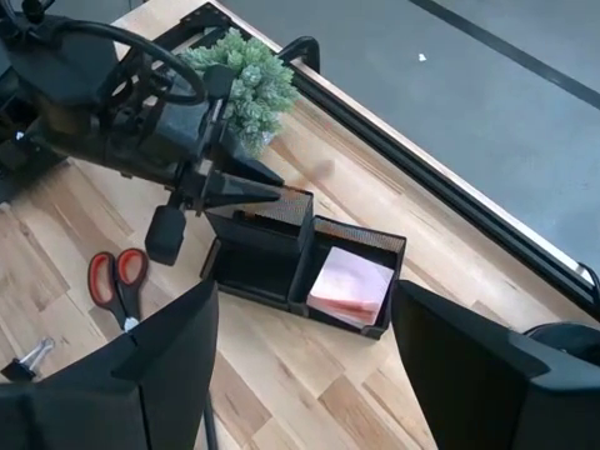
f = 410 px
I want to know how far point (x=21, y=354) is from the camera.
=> 435 mm.
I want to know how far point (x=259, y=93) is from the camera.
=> 452 mm.
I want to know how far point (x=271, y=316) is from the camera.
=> 454 mm.
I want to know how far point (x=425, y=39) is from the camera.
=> 1819 mm.
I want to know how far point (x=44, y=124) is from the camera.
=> 282 mm.
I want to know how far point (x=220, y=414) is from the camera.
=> 410 mm.
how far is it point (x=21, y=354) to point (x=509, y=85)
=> 1864 mm.
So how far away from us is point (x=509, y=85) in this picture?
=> 1702 mm.
